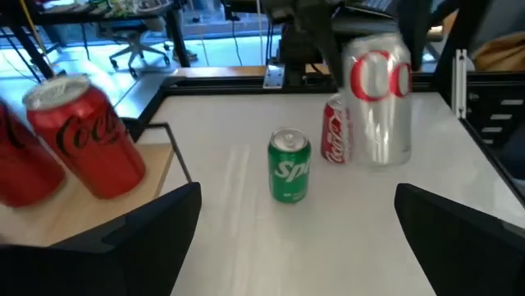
Taking horizontal pixel position as a number rising toward the right, does the red can seen at column 75, row 122 score lower than the silver-topped can seen at column 378, row 71?
Options: yes | no

yes

If the arm was aimed at the silver-topped can seen at column 378, row 71 but stopped at the red can seen at column 75, row 122, on which side of its target did it miss, right or left?
Options: left | right

left

If I tell someone to run a cable straight from the camera to one object, which needs less cable, the green can seen at column 289, row 146 or the silver-topped can seen at column 378, row 71?
Options: the silver-topped can | the green can

the silver-topped can

If the camera may only move in a straight line, which of the red can seen at column 75, row 122 or the green can seen at column 289, row 146 is the shorter trip to bump?
Options: the green can | the red can

the red can

To focus on the red-sided can seen at column 332, row 146 instead of the red can seen at column 75, row 122, should a photographer set the lens farther or nearer?
Options: farther | nearer

farther

